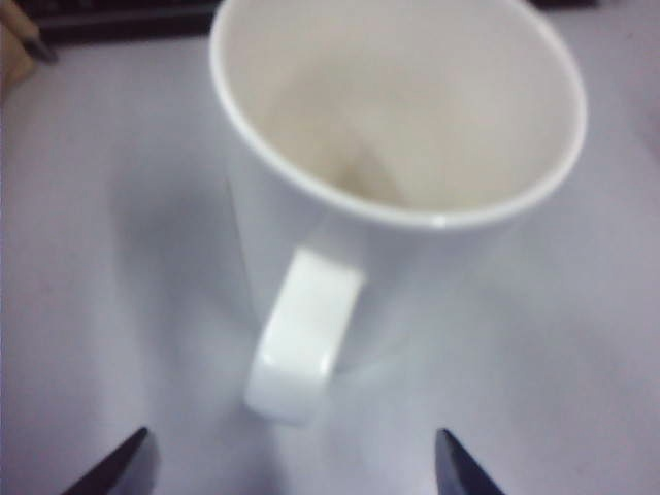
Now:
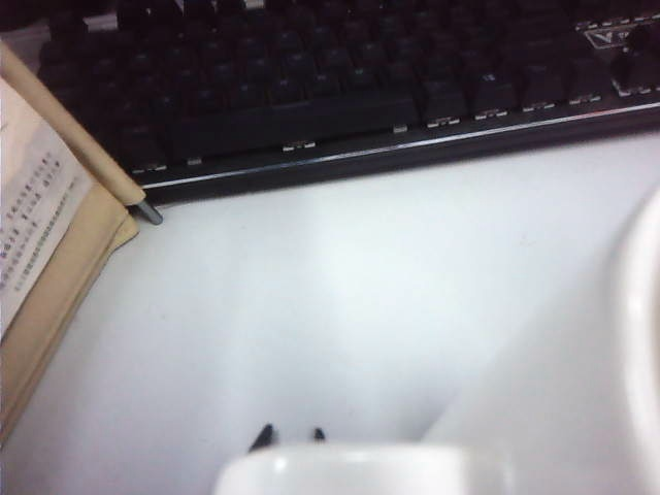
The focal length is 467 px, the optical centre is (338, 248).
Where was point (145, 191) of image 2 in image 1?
[39, 29]
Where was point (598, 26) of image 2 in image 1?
out of view
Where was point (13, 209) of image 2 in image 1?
out of view
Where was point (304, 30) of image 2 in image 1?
out of view
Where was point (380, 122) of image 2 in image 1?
out of view
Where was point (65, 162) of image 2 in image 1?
out of view
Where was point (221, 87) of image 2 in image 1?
out of view
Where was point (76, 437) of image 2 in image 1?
[3, 228]
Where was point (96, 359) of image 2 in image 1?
[11, 171]
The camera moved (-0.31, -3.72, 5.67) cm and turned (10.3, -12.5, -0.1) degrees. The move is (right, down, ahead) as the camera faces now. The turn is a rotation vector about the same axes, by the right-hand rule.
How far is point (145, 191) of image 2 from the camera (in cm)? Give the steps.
Same point in image 1: (39, 29)
Lens distortion: small
Corrected for the turn = (39, 29) rotated by (-10.3, 12.5, 0.1) degrees = (180, 140)
Parallax in y = 140 - 191 = -51 px
Pixels from centre = 140 - 248 = -108 px
Depth = (focal length · move down - pixels from centre · move ahead) / parallax = (467 · (-3.72) - (-108) · 5.67) / (-51) = (-1737.24 - (-612.36)) / (-51) = -1124.88 / (-51) = 22.1 cm
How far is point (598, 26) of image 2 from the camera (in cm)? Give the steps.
Same point in image 1: out of view, so can't triangulate
Estimated depth ≈ 24.9 cm
